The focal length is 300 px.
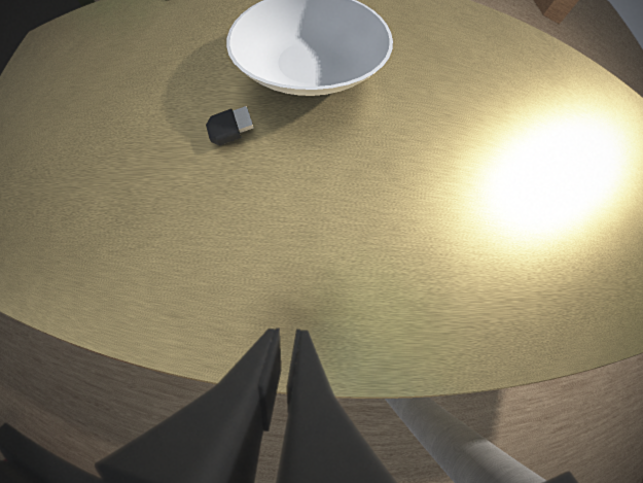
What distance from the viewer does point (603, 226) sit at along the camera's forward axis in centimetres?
24.4

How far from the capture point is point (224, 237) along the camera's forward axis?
223mm

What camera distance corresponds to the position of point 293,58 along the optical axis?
25.5cm

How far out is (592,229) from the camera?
9.51 inches

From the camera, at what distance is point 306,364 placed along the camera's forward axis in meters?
0.071

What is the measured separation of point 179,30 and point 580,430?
1.960 metres

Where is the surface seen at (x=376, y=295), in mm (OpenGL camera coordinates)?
(41, -41, -219)

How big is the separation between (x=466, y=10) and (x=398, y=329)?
0.436m

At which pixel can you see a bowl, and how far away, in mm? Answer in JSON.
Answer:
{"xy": [309, 42], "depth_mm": 261}

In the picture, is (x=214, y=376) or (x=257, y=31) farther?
(x=257, y=31)

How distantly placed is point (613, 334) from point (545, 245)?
17.0 centimetres

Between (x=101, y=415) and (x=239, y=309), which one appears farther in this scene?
(x=101, y=415)

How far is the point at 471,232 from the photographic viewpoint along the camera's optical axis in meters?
0.232

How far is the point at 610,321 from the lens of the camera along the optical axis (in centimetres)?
22.1

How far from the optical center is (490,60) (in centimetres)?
27.8

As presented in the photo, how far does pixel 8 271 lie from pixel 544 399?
1596mm

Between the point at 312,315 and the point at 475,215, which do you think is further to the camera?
the point at 475,215

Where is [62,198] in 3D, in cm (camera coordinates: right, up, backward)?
(-27.0, 4.5, -22.2)

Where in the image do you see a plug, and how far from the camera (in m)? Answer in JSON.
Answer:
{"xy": [228, 126], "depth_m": 0.226}
